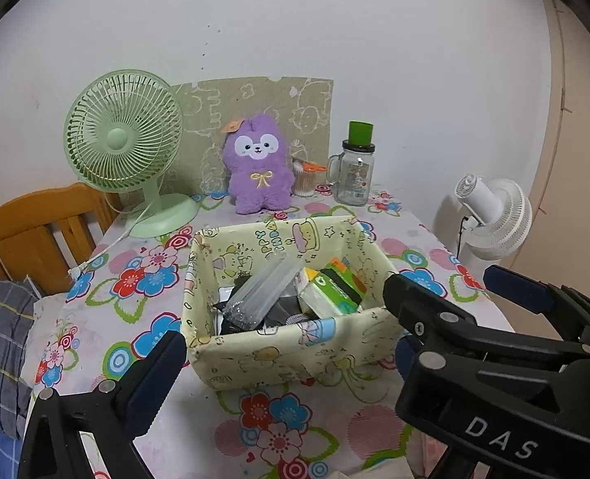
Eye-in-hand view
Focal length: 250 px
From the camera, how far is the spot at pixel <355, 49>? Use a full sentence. From the lens, the spot at pixel <355, 49> is about 479 millimetres away.
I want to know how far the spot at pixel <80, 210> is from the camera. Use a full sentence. The range from the camera to the spot at pixel <80, 210> is 493 millimetres.
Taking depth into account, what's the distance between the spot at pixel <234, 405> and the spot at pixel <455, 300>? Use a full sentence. The 3D distance between the spot at pixel <234, 405> and the spot at pixel <455, 300> comes to 338 millimetres.
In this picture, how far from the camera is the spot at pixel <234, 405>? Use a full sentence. The spot at pixel <234, 405> lies at roughly 201 millimetres from the camera.
